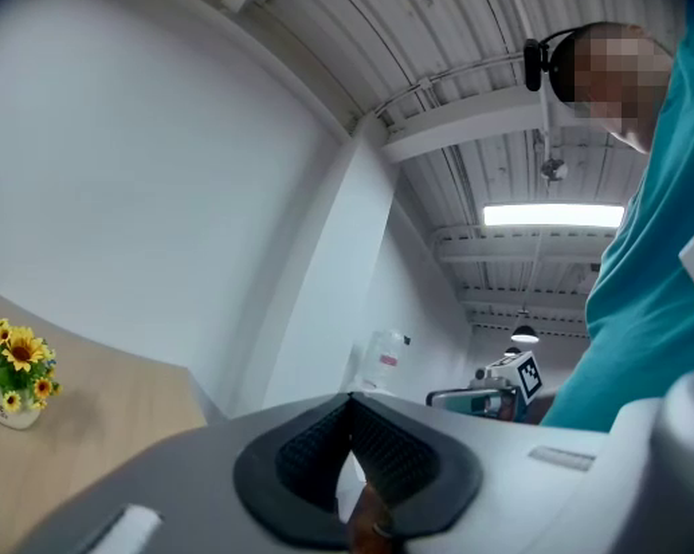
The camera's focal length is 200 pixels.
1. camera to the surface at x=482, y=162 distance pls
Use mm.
1640
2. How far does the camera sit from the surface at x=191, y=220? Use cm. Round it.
80
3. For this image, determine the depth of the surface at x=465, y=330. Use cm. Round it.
436
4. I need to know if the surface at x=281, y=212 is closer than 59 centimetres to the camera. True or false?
false
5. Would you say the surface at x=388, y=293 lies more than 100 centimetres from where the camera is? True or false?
true
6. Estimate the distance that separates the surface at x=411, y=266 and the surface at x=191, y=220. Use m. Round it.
2.13
